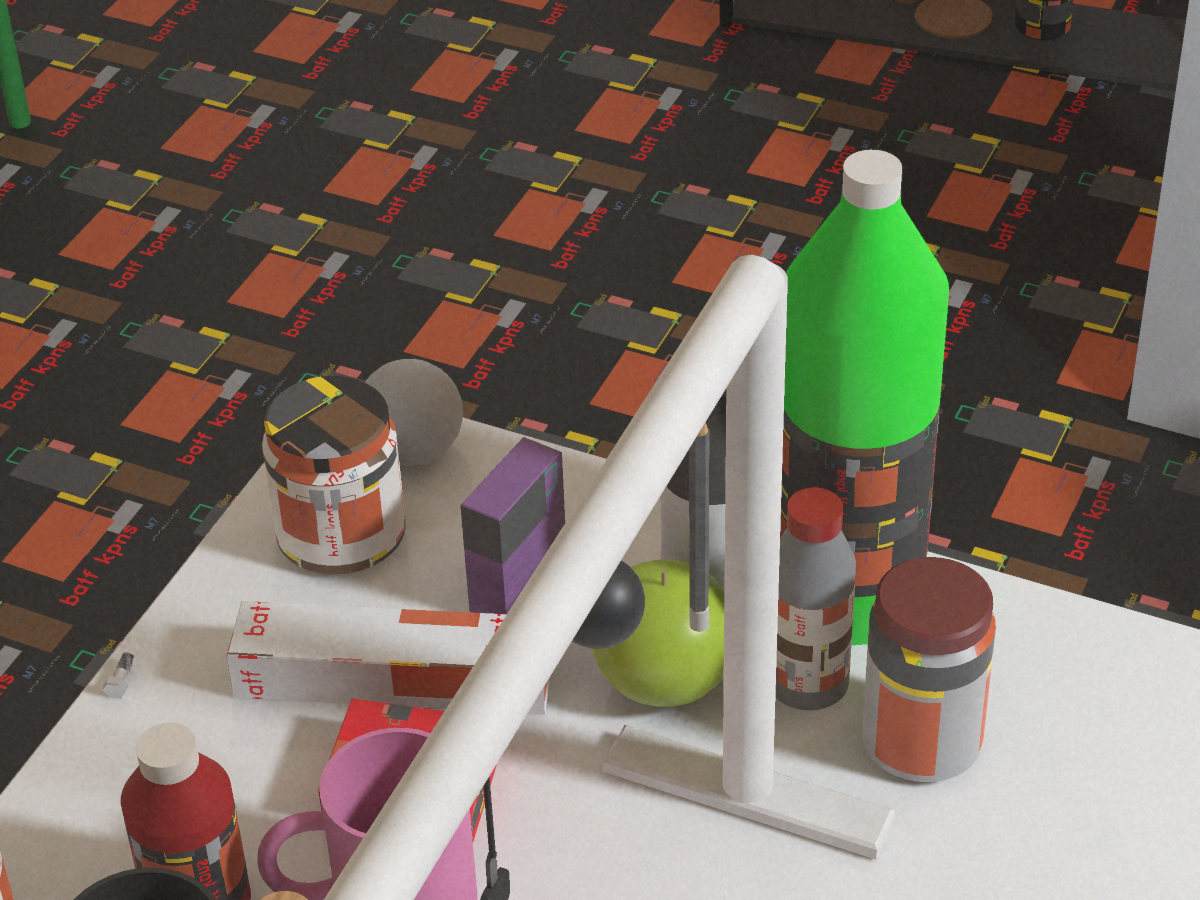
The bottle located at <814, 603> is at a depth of 4.7 feet.
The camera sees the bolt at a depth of 4.9 feet.
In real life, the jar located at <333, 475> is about 0.4 feet long.
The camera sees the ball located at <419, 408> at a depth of 5.3 feet.
